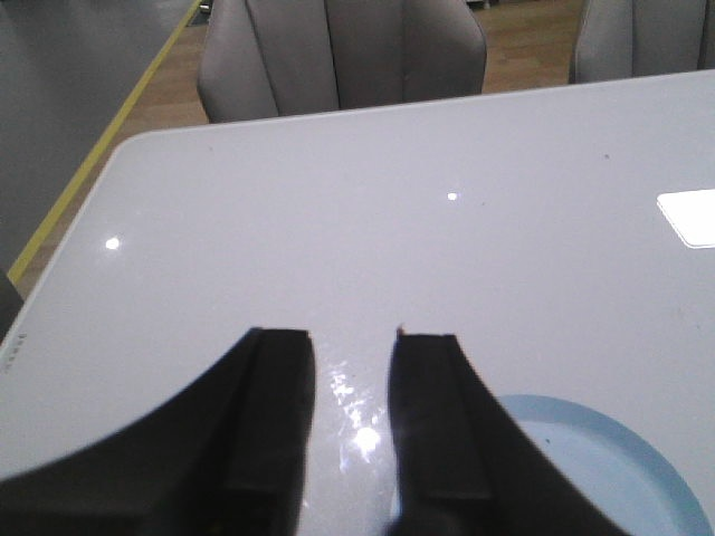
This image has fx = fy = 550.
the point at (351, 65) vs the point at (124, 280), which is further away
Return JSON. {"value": "point at (351, 65)"}
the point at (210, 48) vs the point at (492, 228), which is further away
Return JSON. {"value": "point at (210, 48)"}
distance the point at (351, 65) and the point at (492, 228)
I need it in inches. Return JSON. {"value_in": 22.7}
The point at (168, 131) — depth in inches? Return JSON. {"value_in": 31.7}
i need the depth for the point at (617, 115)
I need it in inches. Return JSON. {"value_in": 27.6}
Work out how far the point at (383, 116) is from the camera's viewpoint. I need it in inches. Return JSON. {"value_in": 30.3}
